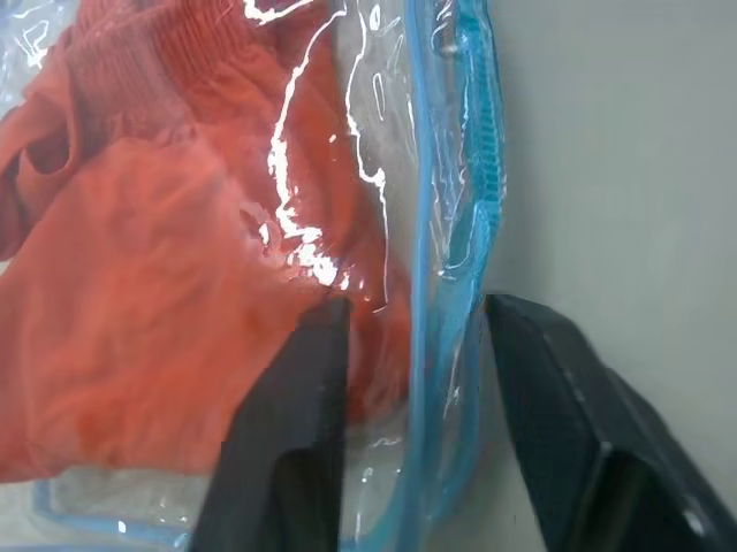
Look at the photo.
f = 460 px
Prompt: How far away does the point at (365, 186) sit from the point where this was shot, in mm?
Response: About 114 millimetres.

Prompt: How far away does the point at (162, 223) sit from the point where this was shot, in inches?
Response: About 5.4 inches.

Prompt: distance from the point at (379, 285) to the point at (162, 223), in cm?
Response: About 7.3 centimetres.

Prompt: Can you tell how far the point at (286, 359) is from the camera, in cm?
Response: About 7.2 centimetres.

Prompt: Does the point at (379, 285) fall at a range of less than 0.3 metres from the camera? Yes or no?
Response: Yes.

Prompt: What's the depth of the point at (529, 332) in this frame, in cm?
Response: About 8.1 centimetres.

